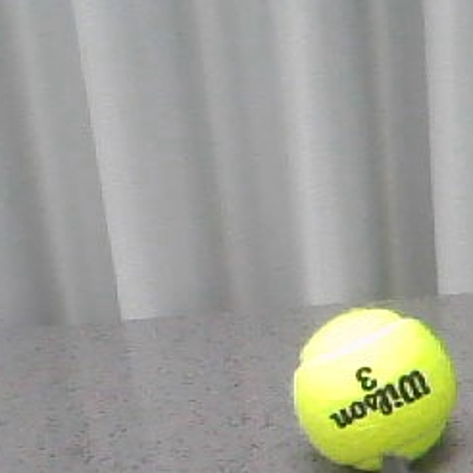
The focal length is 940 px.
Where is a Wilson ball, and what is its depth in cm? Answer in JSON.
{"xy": [373, 391], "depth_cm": 36.9}
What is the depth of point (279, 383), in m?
0.519
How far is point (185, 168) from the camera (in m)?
0.664
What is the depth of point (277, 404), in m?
0.489
